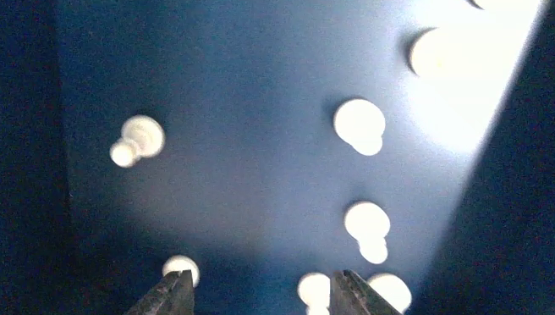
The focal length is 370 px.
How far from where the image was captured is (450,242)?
153 millimetres

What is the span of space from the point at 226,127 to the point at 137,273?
0.294 feet

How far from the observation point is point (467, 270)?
157 mm

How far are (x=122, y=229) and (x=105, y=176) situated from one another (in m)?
0.027

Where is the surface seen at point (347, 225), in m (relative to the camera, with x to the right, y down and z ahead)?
(0.028, 0.027, 0.149)

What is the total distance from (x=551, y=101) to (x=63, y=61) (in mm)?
173

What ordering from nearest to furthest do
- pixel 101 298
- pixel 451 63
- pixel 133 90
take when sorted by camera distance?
1. pixel 451 63
2. pixel 133 90
3. pixel 101 298

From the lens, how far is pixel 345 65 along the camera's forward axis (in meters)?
0.127

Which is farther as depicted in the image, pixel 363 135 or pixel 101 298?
pixel 101 298

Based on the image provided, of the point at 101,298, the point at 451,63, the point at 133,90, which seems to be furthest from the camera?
the point at 101,298

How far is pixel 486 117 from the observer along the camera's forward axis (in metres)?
0.131

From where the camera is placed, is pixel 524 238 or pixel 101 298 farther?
pixel 101 298

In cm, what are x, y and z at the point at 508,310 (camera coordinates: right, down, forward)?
(8.8, 5.8, 14.4)

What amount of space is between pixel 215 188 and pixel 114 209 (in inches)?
1.93

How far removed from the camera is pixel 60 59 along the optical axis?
13.3 cm

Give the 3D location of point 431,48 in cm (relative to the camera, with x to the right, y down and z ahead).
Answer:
(4.7, -3.4, 11.6)

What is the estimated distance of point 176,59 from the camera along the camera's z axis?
130 millimetres

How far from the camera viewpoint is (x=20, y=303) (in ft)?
0.437

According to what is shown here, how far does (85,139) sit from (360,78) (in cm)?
11.1

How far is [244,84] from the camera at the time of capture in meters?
0.132

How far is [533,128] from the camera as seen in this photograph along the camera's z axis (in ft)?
0.431

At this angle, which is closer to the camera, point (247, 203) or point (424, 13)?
point (424, 13)
